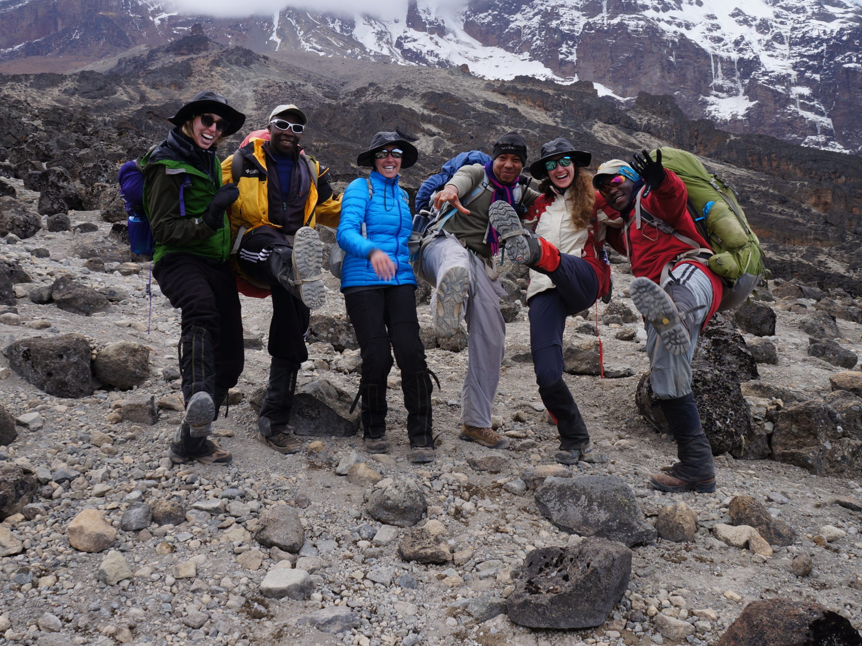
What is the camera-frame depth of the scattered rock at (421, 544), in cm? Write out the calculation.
Opposite edges: (397, 549), (450, 549)
True span across the line of sight ≈ 23.4 cm
Span in pixels = 450 - 397 = 53 px
Focal length ≈ 630 px
Distance = focal length × true span / span in pixels = 630 × 23.4 / 53 = 278.2 cm
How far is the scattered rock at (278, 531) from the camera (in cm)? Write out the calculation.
Opposite edges: (254, 533), (304, 533)
True span across the line of sight ≈ 21.9 cm
Span in pixels = 304 - 254 = 50 px
Distance = focal length × true span / span in pixels = 630 × 21.9 / 50 = 275.9 cm
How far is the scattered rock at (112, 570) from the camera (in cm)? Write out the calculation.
Opposite edges: (96, 576), (126, 560)
True span across the line of sight ≈ 13.1 cm
Span in pixels = √((126 - 96)² + (576 - 560)²) = 34 px
Distance = focal length × true span / span in pixels = 630 × 13.1 / 34 = 242.7 cm
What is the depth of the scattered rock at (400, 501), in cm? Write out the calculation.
Opposite edges: (365, 503), (426, 503)
True span across the line of sight ≈ 29.5 cm
Span in pixels = 426 - 365 = 61 px
Distance = focal length × true span / span in pixels = 630 × 29.5 / 61 = 304.7 cm
